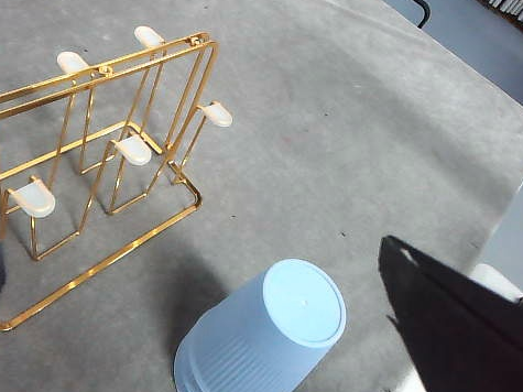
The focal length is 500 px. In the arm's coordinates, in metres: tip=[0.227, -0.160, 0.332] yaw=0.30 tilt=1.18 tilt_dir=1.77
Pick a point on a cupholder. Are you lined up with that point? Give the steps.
Cupholder: at (69, 155)
Going straight down, the gripper lands: below the image
Error right in the image ≈ -0.061 m
Error up in the image ≈ 0.288 m
Image right, in the arm's axes = (cos(yaw), sin(yaw)) = (cos(0.30), sin(0.30)) = (0.955, 0.296)
Image up, in the arm's axes = (-sin(yaw), cos(yaw)) = (-0.296, 0.955)
Move = error right · image right + error up · image up = -0.061 · (0.955, 0.296) + 0.288 · (-0.296, 0.955) = (-0.144, 0.257) m
Goal = tip + move = (0.227, -0.160) + (-0.144, 0.257) = (0.083, 0.097) m
Distance to move = √((-0.144)² + 0.257²) = 0.295 m
Lined up (within 0.02 m)? 0.295 ≥ 0.02, so no
